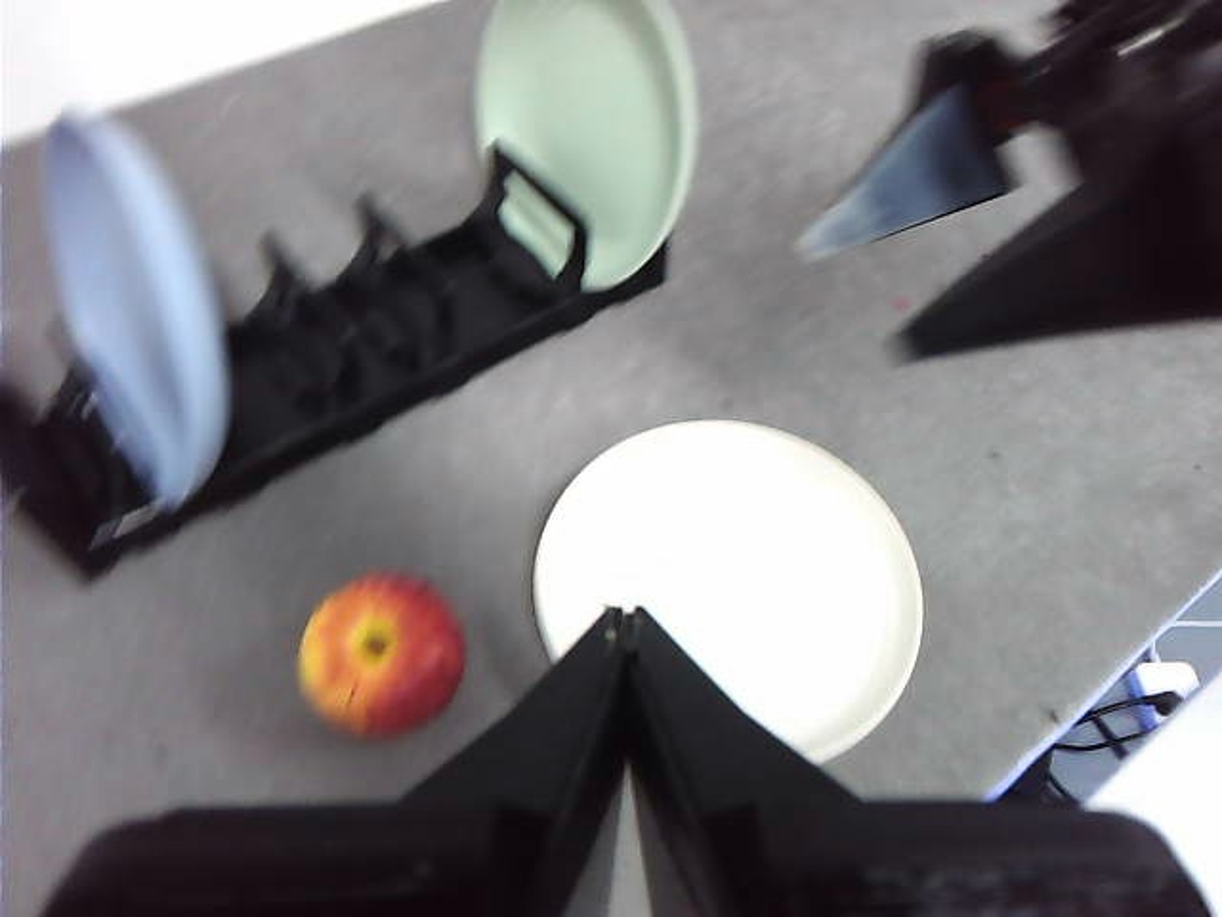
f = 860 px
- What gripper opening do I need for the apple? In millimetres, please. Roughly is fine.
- 73 mm
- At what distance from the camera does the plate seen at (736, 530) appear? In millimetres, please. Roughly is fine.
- 495 mm
